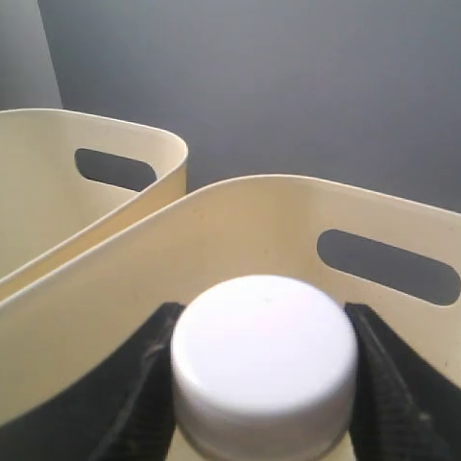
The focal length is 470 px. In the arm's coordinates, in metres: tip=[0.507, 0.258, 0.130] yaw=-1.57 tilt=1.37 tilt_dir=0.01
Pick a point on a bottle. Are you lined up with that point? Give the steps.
Bottle: pixel (264, 363)
Going straight down, the gripper lands at: (266, 335)
Error right in the image ≈ 0.000 m
Error up in the image ≈ -0.024 m
Image right, in the arm's axes = (cos(yaw), sin(yaw)) = (cos(-1.57), sin(-1.57)) = (0.001, -1.000)
Image up, in the arm's axes = (-sin(yaw), cos(yaw)) = (1.000, 0.001)
Move = error right × image right + error up × image up = 0.000 × (0.001, -1.000) + (-0.024) × (1.000, 0.001) = (-0.024, 0.000) m
Target = tip + move = (0.507, 0.258) + (-0.024, 0.000) = (0.483, 0.258) m
Length of the move = √((-0.024)² + 0.000²) = 0.024 m
Lined up (within 0.02 m)? 0.024 ≥ 0.02, so no
